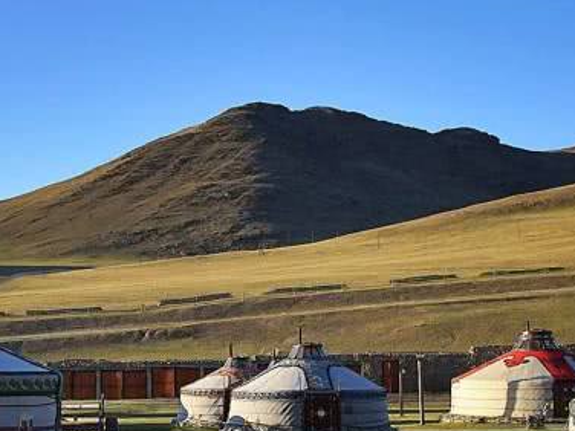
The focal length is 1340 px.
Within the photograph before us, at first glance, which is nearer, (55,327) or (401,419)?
(401,419)

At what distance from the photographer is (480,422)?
1455 inches

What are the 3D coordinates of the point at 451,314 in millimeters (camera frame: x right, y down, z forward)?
(7014, 4243, 57739)

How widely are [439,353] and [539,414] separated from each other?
1514cm

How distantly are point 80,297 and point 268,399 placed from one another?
149 feet

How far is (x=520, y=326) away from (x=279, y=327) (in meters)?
10.4

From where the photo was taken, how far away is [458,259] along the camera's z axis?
3104 inches

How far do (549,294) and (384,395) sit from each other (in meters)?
28.1

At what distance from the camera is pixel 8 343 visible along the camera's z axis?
59.1 meters

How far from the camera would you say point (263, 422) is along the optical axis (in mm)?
31813

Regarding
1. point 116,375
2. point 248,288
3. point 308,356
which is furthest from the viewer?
point 248,288

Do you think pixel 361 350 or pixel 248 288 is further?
pixel 248 288

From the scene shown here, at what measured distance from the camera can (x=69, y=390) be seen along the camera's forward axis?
46023 mm

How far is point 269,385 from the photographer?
105 ft

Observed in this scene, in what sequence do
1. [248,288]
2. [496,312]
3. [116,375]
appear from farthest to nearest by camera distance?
[248,288], [496,312], [116,375]

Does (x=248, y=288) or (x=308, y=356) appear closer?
(x=308, y=356)

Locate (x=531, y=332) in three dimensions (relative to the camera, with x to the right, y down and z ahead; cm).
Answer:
(684, 331, 3805)

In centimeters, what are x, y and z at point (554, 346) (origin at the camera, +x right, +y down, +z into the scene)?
(746, 368, 3798)

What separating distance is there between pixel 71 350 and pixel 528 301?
20061 millimetres

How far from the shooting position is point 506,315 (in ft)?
186

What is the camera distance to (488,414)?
122ft

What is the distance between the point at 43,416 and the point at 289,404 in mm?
12590

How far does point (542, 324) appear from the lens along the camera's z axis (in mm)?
55253
